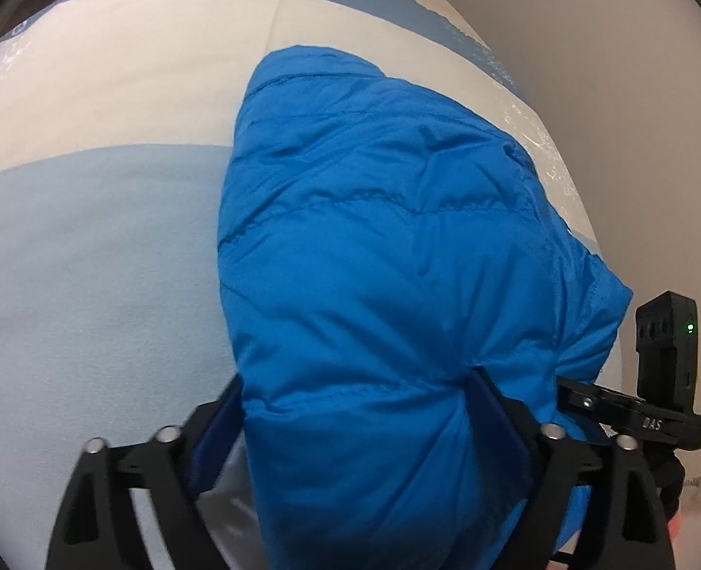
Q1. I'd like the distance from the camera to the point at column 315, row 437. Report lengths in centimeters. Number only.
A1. 8.3

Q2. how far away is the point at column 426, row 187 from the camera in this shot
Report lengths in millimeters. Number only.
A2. 111

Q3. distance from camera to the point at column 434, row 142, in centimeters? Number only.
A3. 11.5

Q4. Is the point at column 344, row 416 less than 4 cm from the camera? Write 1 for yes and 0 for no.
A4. 0

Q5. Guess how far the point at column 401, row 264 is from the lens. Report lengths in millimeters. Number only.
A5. 100

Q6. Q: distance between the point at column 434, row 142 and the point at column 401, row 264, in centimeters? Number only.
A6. 6.0

